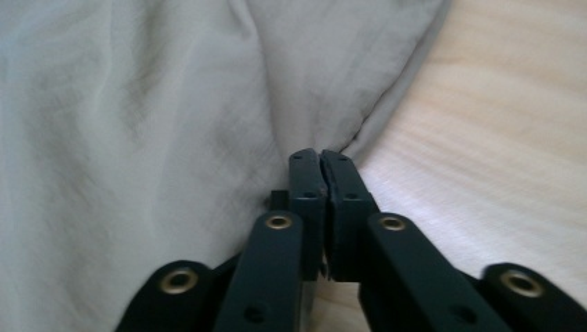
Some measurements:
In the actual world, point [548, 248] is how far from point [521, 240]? approximately 0.9 cm
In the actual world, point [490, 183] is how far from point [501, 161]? approximately 1.2 cm
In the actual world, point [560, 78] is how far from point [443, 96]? approximately 5.4 cm
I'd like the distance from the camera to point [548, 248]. approximately 10.6 cm
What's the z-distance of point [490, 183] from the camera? approximately 11.7 cm
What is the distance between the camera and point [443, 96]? approximately 13.6 cm
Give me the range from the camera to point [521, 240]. approximately 10.8 cm
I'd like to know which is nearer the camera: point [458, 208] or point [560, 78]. point [458, 208]
